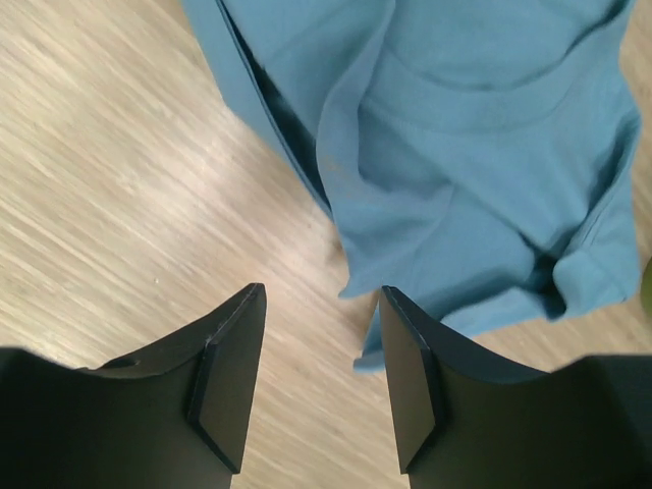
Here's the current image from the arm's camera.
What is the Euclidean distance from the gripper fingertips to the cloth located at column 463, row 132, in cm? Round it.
13 cm
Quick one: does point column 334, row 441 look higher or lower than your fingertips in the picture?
lower
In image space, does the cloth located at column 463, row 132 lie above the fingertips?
yes
